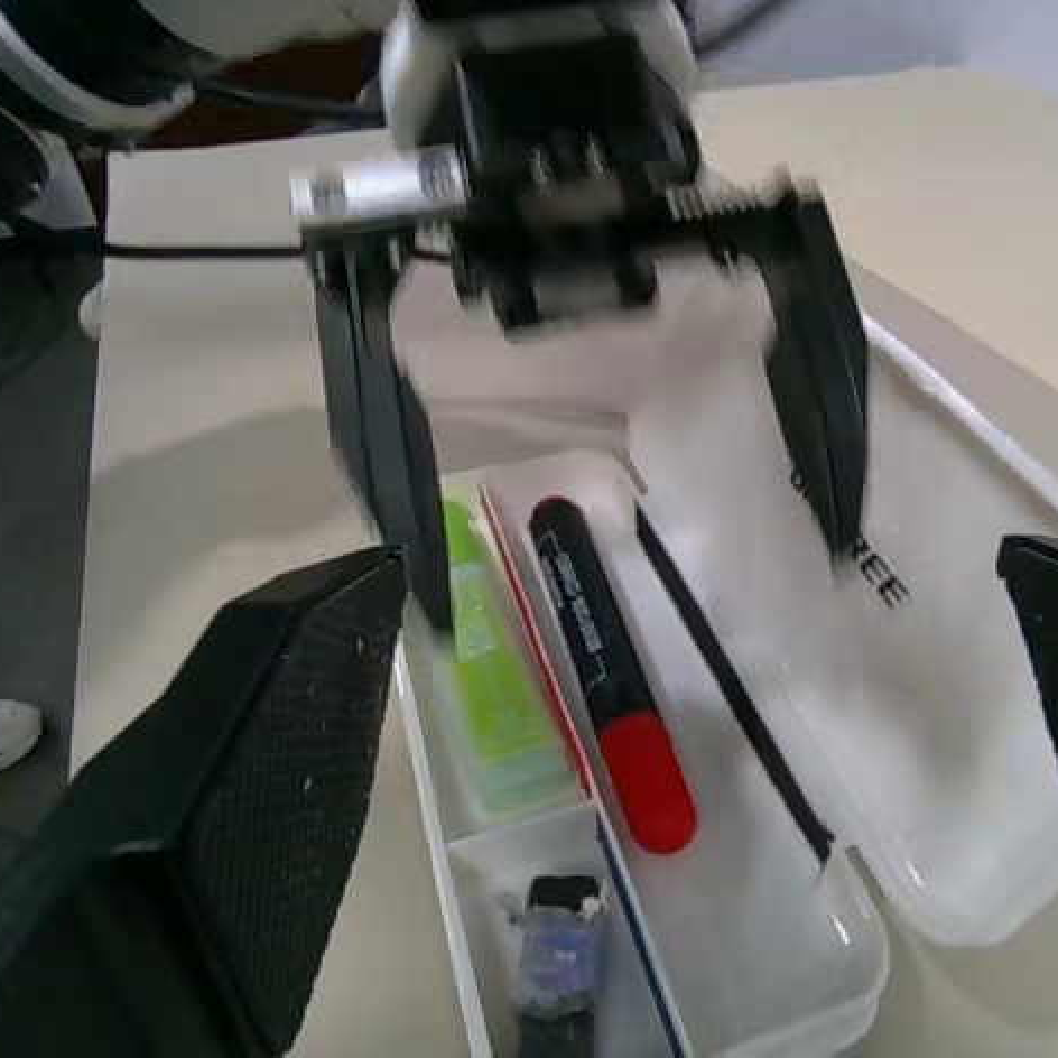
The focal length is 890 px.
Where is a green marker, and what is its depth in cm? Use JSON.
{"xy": [509, 756], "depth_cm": 21.8}
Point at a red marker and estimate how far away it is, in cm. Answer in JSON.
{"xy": [635, 743], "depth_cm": 22.1}
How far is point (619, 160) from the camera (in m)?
0.15
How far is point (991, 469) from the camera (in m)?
0.18
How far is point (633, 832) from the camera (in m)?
0.21
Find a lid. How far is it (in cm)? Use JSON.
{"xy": [884, 671], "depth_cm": 20.6}
